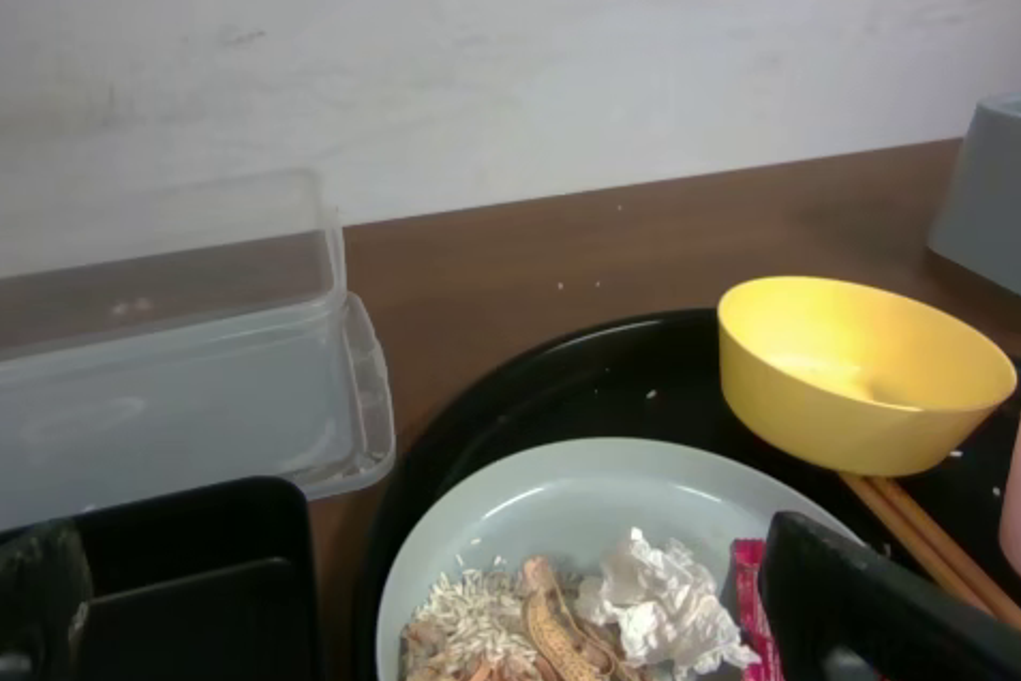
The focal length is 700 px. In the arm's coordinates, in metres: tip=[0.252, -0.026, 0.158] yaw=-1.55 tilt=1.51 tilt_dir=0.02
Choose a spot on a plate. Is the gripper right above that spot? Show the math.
Plate: at (600, 500)
Going straight down, the gripper lands: below the image
Gap right in the image ~ 0.064 m
Gap up in the image ~ 0.163 m
Image right, in the arm's axes = (cos(yaw), sin(yaw)) = (cos(-1.55), sin(-1.55)) = (0.021, -1.000)
Image up, in the arm's axes = (-sin(yaw), cos(yaw)) = (1.000, 0.021)
Move = gap right * image right + gap up * image up = 0.064 * (0.021, -1.000) + 0.163 * (1.000, 0.021) = (0.164, -0.061) m
New position = tip + move = (0.252, -0.026) + (0.164, -0.061) = (0.416, -0.087) m
Distance to move = sqrt(0.164**2 + (-0.061)**2) = 0.175 m
Lined up (within 0.02 m)? 0.175 >= 0.02, so no
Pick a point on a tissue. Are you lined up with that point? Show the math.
Tissue: at (664, 585)
Going straight down, the gripper lands: below the image
Gap right in the image ~ 0.078 m
Gap up in the image ~ 0.114 m
Image right, in the arm's axes = (cos(yaw), sin(yaw)) = (cos(-1.55), sin(-1.55)) = (0.021, -1.000)
Image up, in the arm's axes = (-sin(yaw), cos(yaw)) = (1.000, 0.021)
Move = gap right * image right + gap up * image up = 0.078 * (0.021, -1.000) + 0.114 * (1.000, 0.021) = (0.116, -0.076) m
New position = tip + move = (0.252, -0.026) + (0.116, -0.076) = (0.368, -0.102) m
Distance to move = sqrt(0.116**2 + (-0.076)**2) = 0.139 m
Lined up (within 0.02 m)? 0.139 >= 0.02, so no
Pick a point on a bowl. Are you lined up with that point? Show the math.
Bowl: at (857, 373)
Going straight down, the gripper lands: below the image
Gap right in the image ~ 0.210 m
Gap up in the image ~ 0.228 m
Image right, in the arm's axes = (cos(yaw), sin(yaw)) = (cos(-1.55), sin(-1.55)) = (0.021, -1.000)
Image up, in the arm's axes = (-sin(yaw), cos(yaw)) = (1.000, 0.021)
Move = gap right * image right + gap up * image up = 0.210 * (0.021, -1.000) + 0.228 * (1.000, 0.021) = (0.232, -0.205) m
New position = tip + move = (0.252, -0.026) + (0.232, -0.205) = (0.484, -0.231) m
Distance to move = sqrt(0.232**2 + (-0.205)**2) = 0.310 m
Lined up (within 0.02 m)? 0.310 >= 0.02, so no
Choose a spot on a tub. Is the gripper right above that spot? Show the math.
Tub: at (67, 380)
Going straight down, the gripper lands: below the image
Gap right in the image ~ -0.156 m
Gap up in the image ~ 0.166 m
Image right, in the arm's axes = (cos(yaw), sin(yaw)) = (cos(-1.55), sin(-1.55)) = (0.021, -1.000)
Image up, in the arm's axes = (-sin(yaw), cos(yaw)) = (1.000, 0.021)
Move = gap right * image right + gap up * image up = -0.156 * (0.021, -1.000) + 0.166 * (1.000, 0.021) = (0.163, 0.159) m
New position = tip + move = (0.252, -0.026) + (0.163, 0.159) = (0.415, 0.133) m
Distance to move = sqrt(0.163**2 + 0.159**2) = 0.228 m
Lined up (within 0.02 m)? 0.228 >= 0.02, so no
